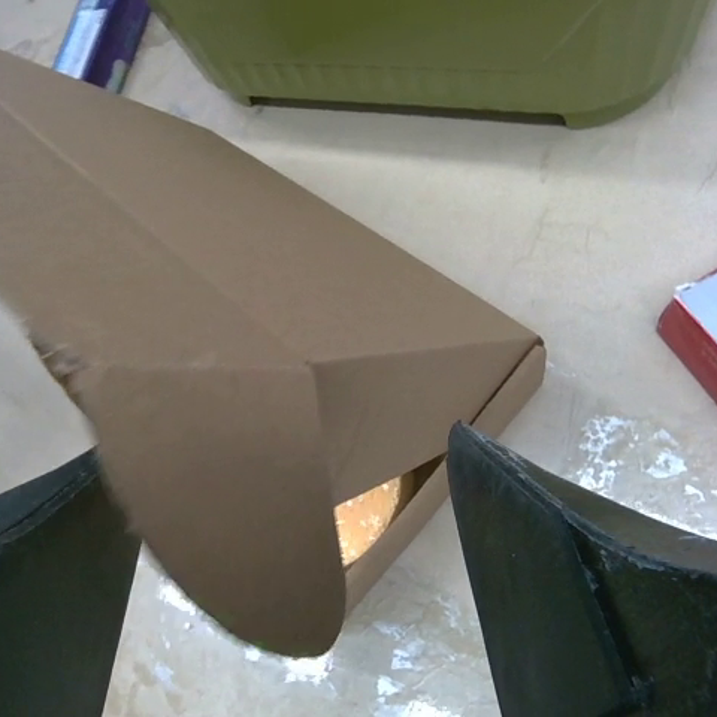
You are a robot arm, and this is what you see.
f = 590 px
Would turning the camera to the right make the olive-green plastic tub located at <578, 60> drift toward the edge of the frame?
no
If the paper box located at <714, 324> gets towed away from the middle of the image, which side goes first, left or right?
right
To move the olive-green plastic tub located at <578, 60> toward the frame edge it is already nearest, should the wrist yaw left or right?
left
